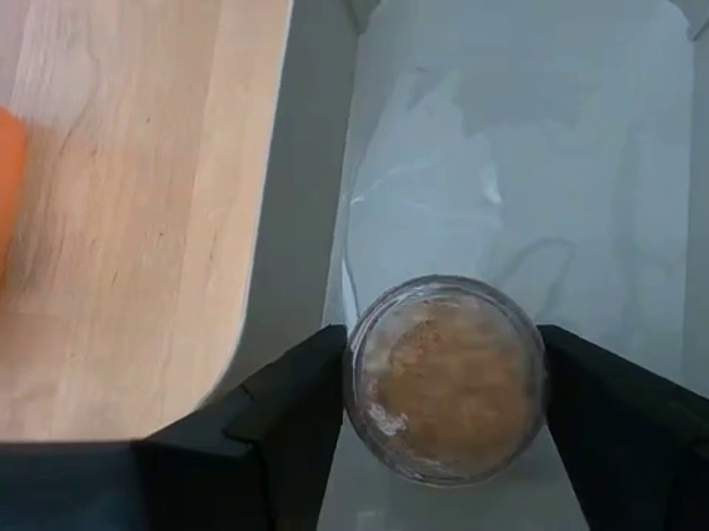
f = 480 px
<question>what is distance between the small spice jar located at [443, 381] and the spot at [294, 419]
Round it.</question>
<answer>3 centimeters</answer>
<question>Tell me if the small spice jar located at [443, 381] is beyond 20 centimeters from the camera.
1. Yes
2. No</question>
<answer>2</answer>
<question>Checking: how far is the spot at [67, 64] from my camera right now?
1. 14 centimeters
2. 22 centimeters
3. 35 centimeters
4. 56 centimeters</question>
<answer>2</answer>
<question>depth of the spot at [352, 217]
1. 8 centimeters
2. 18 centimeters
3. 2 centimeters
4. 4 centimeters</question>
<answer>2</answer>
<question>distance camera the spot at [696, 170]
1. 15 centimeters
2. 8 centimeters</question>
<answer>1</answer>
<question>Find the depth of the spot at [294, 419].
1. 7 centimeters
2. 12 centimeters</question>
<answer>1</answer>
